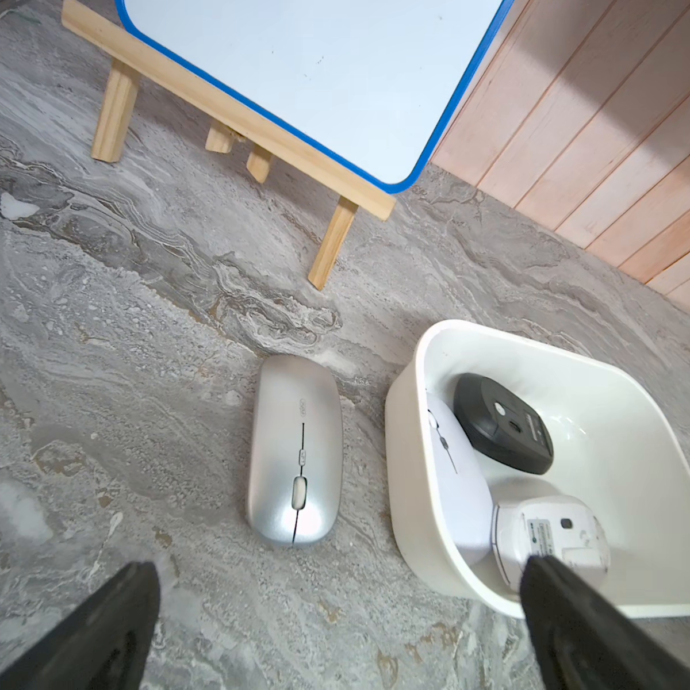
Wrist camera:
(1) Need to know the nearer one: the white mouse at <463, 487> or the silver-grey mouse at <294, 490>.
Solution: the silver-grey mouse
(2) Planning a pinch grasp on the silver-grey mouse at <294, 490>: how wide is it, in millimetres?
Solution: approximately 53 millimetres
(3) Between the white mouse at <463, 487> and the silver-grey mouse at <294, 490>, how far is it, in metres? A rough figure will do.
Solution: approximately 0.11 metres
